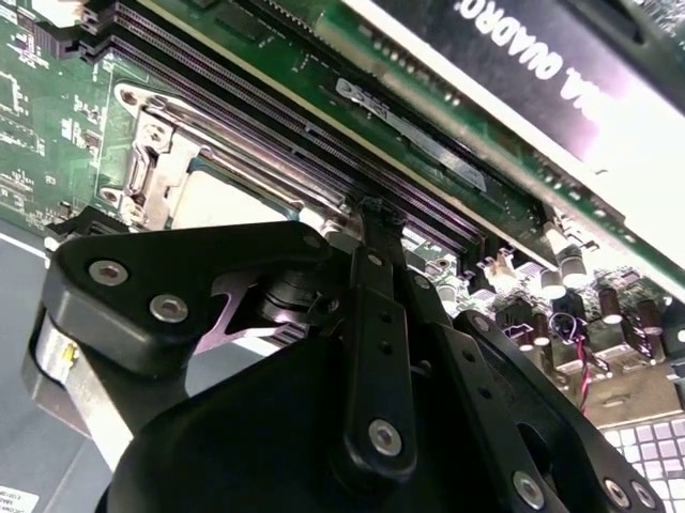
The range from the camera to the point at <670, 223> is 5.0 cm.
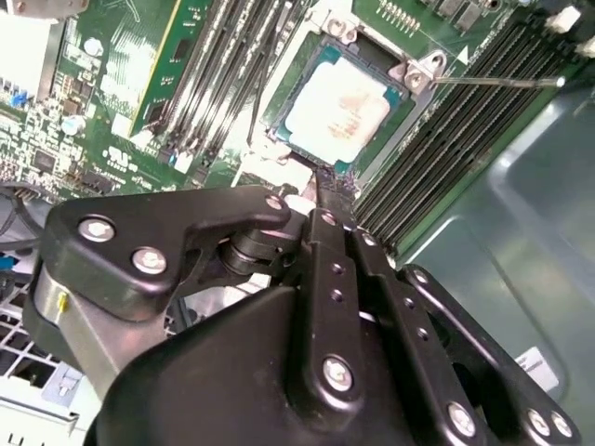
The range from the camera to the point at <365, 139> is 19.5 cm.
